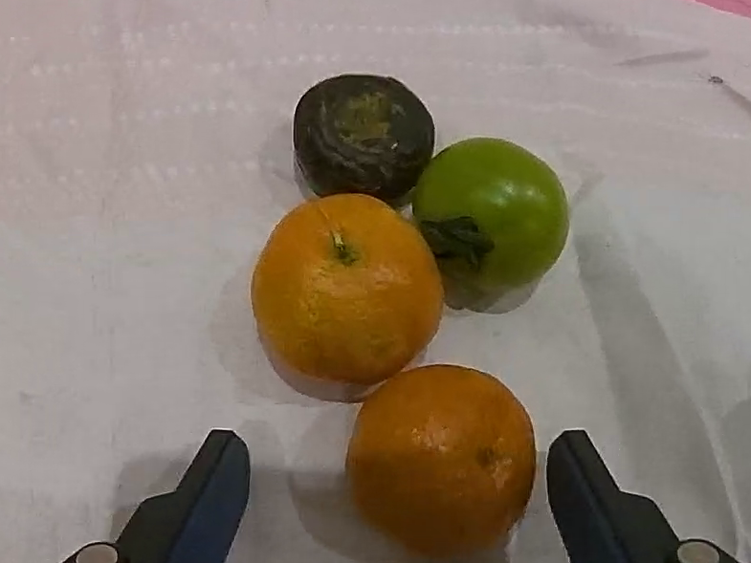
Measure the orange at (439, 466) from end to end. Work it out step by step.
Real span ≈ 3.7 cm
Edge pixels: (415, 553), (468, 368)
Span in pixels = √((468 − 415)² + (553 − 368)²) = 192 px
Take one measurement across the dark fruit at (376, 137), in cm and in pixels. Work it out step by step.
Real span ≈ 3.5 cm
Edge pixels: (293, 130), (433, 143)
Span in pixels = √((433 − 293)² + (143 − 130)²) = 141 px
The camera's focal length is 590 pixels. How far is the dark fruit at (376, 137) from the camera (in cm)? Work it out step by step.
Depth = focal length × real span ÷ span in pixels = 590 × 3.5 ÷ 141 = 14.6 cm
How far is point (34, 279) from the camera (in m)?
0.130
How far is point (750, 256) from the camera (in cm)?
17.1
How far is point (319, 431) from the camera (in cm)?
12.9
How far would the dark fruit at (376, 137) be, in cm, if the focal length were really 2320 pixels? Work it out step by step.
Depth = focal length × real span ÷ span in pixels = 2320 × 3.5 ÷ 141 = 57.6 cm
